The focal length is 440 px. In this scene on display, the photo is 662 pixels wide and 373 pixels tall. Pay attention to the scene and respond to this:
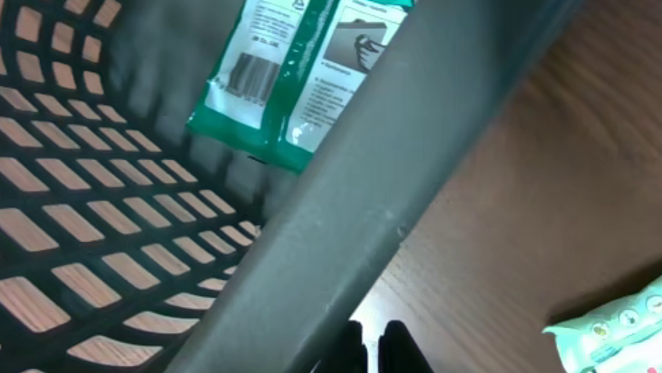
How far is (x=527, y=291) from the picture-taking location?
0.998 ft

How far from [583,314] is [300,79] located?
25.5 cm

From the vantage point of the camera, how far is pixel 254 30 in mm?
314

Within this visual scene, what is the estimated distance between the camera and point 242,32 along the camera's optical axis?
0.32m

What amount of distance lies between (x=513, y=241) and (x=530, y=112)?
93mm

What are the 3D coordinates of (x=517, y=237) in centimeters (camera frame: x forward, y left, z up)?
(30.7, -13.4, -3.6)

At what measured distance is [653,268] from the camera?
285 mm

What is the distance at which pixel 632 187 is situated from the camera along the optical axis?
29.0 centimetres

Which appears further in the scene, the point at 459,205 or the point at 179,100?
the point at 179,100

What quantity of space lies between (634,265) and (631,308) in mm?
37

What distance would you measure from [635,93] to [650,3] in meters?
0.07

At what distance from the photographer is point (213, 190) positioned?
1.064ft

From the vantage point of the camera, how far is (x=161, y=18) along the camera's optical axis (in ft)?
1.12

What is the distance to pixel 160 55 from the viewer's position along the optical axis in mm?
342

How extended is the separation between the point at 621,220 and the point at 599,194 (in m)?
0.02

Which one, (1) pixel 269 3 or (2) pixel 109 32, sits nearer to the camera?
(1) pixel 269 3

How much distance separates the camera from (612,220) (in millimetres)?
292

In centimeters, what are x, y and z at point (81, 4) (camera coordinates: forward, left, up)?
(31.4, 16.9, 12.3)

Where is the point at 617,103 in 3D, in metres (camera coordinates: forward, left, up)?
(0.295, -0.202, 0.059)

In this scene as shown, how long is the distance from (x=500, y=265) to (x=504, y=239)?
0.02m
